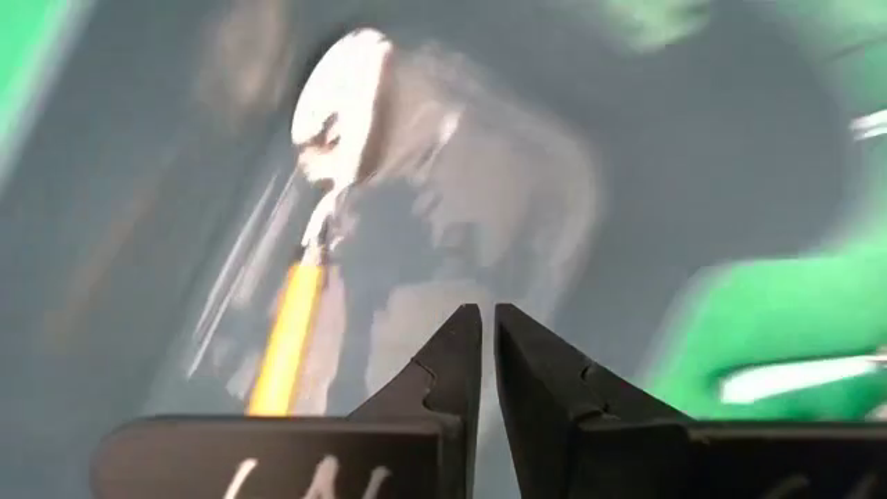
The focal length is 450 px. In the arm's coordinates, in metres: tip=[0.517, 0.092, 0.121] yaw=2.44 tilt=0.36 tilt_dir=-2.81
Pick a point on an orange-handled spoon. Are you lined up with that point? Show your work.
Orange-handled spoon: pixel (294, 333)
Spot straight below the gripper: (427, 283)
Offset right in the image ≈ -0.061 m
Offset up in the image ≈ -0.021 m
Image right, in the arm's axes = (cos(yaw), sin(yaw)) = (cos(2.44), sin(2.44)) = (-0.764, 0.645)
Image up, in the arm's axes = (-sin(yaw), cos(yaw)) = (-0.645, -0.764)
Move = offset right × image right + offset up × image up = -0.061 × (-0.764, 0.645) + (-0.021) × (-0.645, -0.764) = (0.060, -0.023) m
Goal = tip + move = (0.517, 0.092) + (0.060, -0.023) = (0.577, 0.069) m
Distance to move = √(0.060² + (-0.023)²) = 0.064 m
Lined up (within 0.02 m)? 0.064 ≥ 0.02, so no
